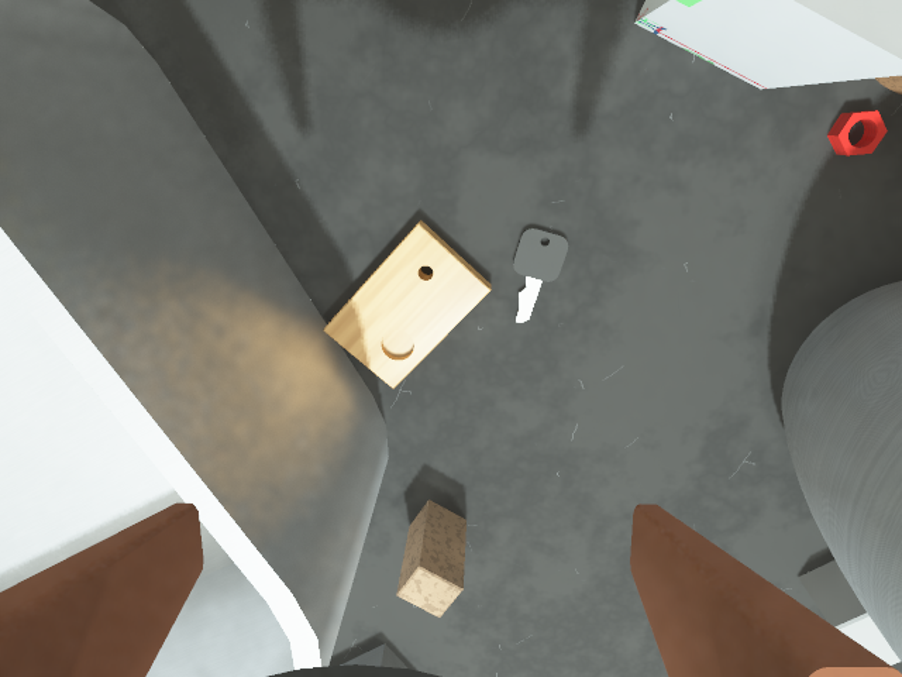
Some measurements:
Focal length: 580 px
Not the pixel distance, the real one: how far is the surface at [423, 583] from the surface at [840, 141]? 259 mm
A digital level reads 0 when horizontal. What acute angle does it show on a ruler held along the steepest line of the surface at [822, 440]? 81 deg
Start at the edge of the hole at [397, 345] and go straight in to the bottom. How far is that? 4 mm
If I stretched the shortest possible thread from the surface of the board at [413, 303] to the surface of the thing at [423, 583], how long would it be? 72 mm
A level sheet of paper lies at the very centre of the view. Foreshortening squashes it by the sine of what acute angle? 69 deg
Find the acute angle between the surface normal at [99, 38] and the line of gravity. 90 deg
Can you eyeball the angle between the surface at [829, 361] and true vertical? 14 deg
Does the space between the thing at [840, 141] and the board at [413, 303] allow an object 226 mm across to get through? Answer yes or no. no
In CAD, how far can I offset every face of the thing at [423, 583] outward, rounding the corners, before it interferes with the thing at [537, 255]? 112 mm
